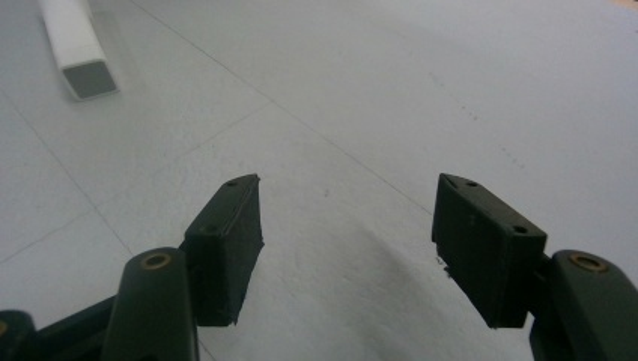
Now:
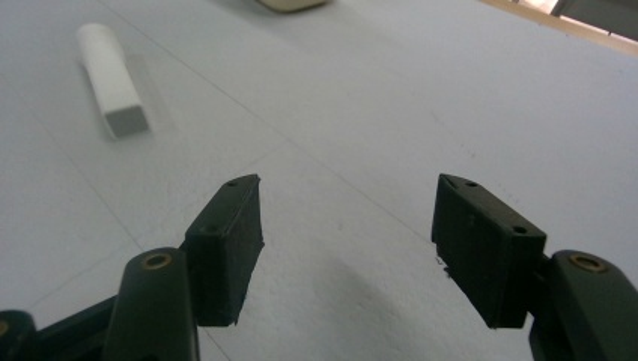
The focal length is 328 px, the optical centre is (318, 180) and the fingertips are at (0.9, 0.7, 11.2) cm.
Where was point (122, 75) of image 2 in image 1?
[84, 27]
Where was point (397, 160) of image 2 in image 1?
[392, 122]
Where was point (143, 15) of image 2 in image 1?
out of view
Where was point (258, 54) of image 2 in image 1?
[240, 11]
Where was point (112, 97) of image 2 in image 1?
[70, 49]
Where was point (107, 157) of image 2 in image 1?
[68, 118]
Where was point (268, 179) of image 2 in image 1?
[248, 142]
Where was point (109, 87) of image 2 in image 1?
[67, 38]
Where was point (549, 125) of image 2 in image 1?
[558, 86]
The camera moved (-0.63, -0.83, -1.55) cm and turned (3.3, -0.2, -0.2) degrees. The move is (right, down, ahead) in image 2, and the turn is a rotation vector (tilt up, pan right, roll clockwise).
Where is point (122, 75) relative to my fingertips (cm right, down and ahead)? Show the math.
Match in image 1: (84, 27)
Lens distortion: small
Without the rotation = (84, 27) rotated by (-3.3, 0.2, 0.2) degrees = (92, 49)
Parallax in x = 92 − 122 = -30 px
Pixels from centre = 92 − 318 = -226 px
Depth = (focal length × move right − pixels from centre × move ahead) / parallax = (328 × (-0.63) − (-226) × (-1.55)) / (-30) = (-206.64 − 350.3) / (-30) = -556.94 / (-30) = 18.6 cm
Right of the camera = (x − centre x) × depth / focal length = (122 − 318) × 18.6 / 328 = -11.1 cm
Down from the camera = (y − centre y) × depth / focal length = (75 − 180) × 18.6 / 328 = -6.0 cm
From the fingertips = (right, down, depth) − fingertips = (-11.1, -6.0, 18.6) − (0.9, 0.7, 11.2) = (-12.0, -6.7, 7.4) cm
Would the fingertips close on that exact spot? no
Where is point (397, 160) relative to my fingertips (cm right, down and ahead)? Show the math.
Match in image 1: (392, 122)
Lens distortion: small
Without the rotation = (392, 122) rotated by (-3.3, 0.2, 0.2) degrees = (393, 142)
Parallax in y = 142 − 160 = -18 px
Pixels from centre = 142 − 180 = -38 px
Depth = (focal length × move down − pixels from centre × move ahead) / parallax = (328 × (-0.83) − (-38) × (-1.55)) / (-18) = (-272.24 − 58.9) / (-18) = -331.14 / (-18) = 18.4 cm
Right of the camera = (x − centre x) × depth / focal length = (397 − 318) × 18.4 / 328 = 4.4 cm
Down from the camera = (y − centre y) × depth / focal length = (160 − 180) × 18.4 / 328 = -1.1 cm
From the fingertips = (right, down, depth) − fingertips = (4.4, -1.1, 18.4) − (0.9, 0.7, 11.2) = (3.5, -1.8, 7.2) cm
Would the fingertips close on that exact spot? no
